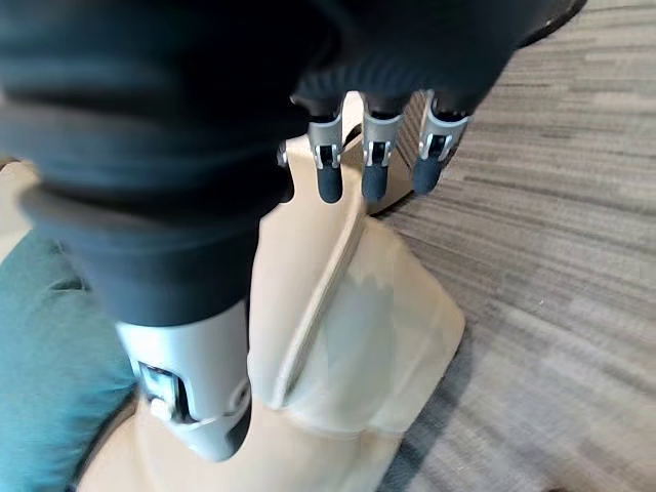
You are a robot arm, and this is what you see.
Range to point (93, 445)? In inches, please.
That's 19.4 inches.
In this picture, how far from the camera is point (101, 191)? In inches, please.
Maybe 2.4 inches.
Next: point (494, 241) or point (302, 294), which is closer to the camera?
Going with point (302, 294).
